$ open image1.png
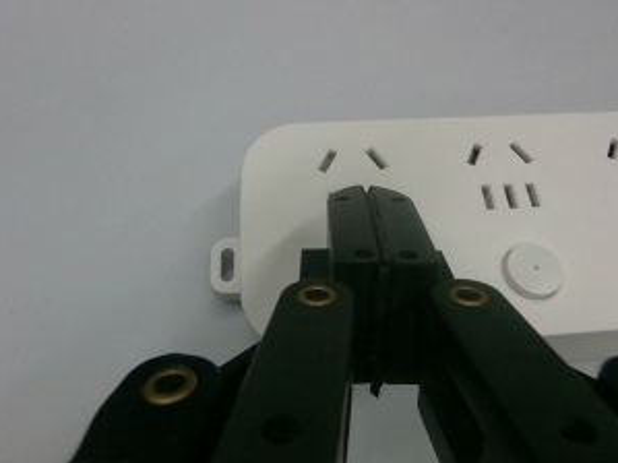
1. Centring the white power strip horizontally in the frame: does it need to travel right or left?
left
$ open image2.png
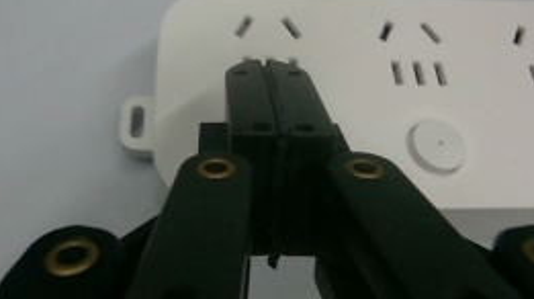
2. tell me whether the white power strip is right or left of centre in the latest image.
right
